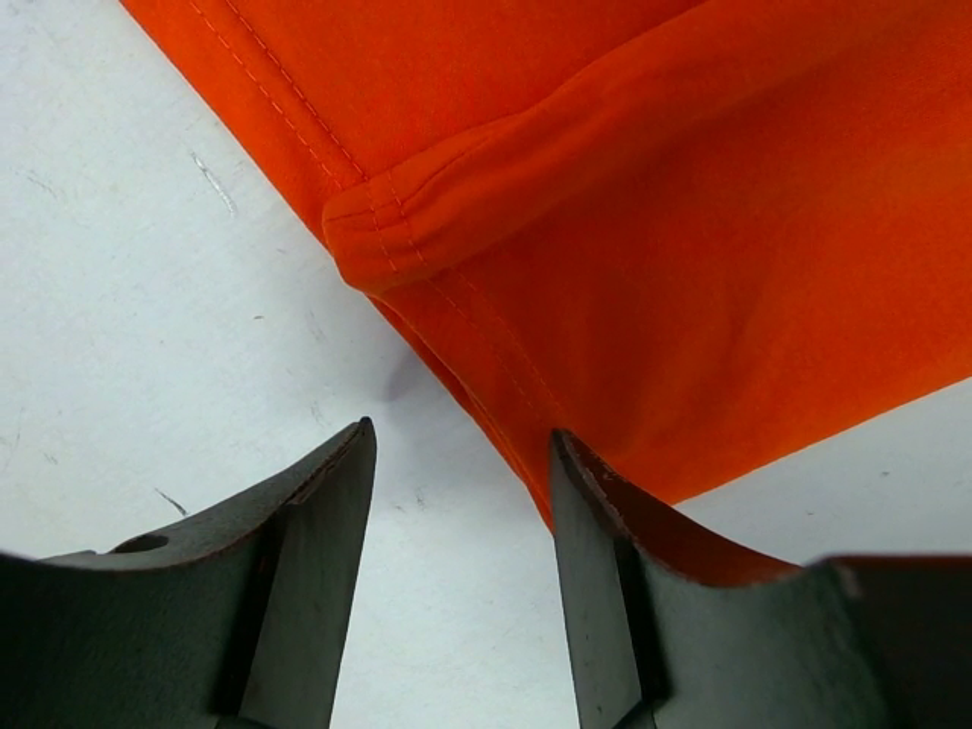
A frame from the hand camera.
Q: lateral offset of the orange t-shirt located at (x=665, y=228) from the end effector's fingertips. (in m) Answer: right 0.045 m
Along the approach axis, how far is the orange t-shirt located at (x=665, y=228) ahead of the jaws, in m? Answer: approximately 0.026 m
